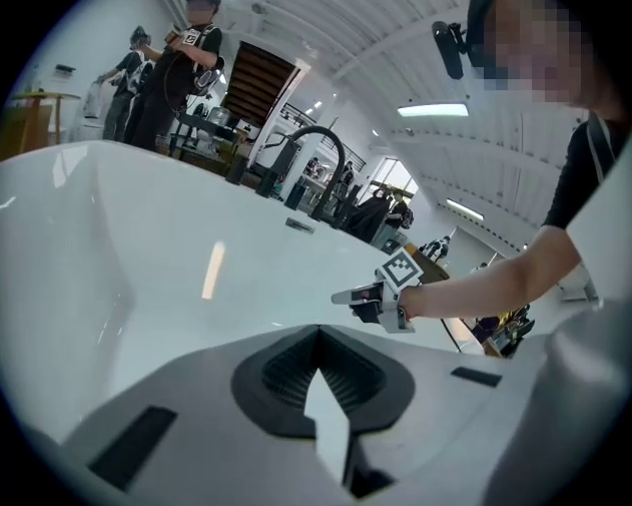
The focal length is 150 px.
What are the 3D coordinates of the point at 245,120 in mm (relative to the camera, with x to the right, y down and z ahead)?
(-1425, -2689, 2324)

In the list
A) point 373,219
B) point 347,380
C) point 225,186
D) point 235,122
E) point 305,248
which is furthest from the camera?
point 235,122

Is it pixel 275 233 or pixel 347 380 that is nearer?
pixel 347 380

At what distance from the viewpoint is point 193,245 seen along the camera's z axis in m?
0.375

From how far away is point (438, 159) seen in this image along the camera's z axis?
87.67 inches

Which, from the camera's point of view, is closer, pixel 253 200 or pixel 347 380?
pixel 347 380

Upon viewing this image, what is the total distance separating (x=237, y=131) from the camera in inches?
87.85

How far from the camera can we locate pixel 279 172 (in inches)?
105.44

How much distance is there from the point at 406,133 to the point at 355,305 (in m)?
3.577

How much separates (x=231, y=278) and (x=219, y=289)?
0.061m

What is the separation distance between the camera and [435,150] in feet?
6.795

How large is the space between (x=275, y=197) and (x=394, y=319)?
2448mm

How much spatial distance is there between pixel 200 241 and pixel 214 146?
8.558 ft

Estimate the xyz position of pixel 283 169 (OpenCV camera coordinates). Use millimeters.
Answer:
(-617, -1604, 2667)

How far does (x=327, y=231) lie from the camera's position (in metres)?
0.548

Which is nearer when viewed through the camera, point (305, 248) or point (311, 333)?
point (311, 333)

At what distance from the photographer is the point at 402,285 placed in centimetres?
26.3

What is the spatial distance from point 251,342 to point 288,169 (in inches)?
123.66

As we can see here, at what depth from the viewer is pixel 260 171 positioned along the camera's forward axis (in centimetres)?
262.7

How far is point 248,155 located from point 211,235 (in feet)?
8.776

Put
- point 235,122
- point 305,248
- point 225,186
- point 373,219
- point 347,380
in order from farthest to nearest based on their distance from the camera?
point 235,122, point 373,219, point 305,248, point 225,186, point 347,380

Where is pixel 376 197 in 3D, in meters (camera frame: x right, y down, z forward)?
(0.698, -0.641, 1.633)

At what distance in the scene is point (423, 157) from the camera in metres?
2.530
